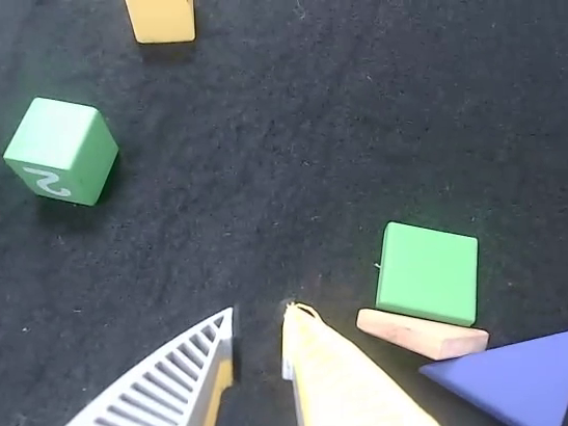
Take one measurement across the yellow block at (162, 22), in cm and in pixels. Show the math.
Physical size ≈ 2.9 cm
Edge pixels: (131, 22), (194, 22)
Size in the image = 194 - 131 = 63 px
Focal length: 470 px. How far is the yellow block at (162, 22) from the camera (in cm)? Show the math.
Distance = focal length × physical size / size in the image = 470 × 2.9 / 63 = 21.6 cm
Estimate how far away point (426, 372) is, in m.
0.166
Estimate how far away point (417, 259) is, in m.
0.176
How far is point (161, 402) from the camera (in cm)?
9.4
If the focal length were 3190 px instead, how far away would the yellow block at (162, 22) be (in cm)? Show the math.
Distance = focal length × physical size / size in the image = 3190 × 2.9 / 63 = 146.8 cm
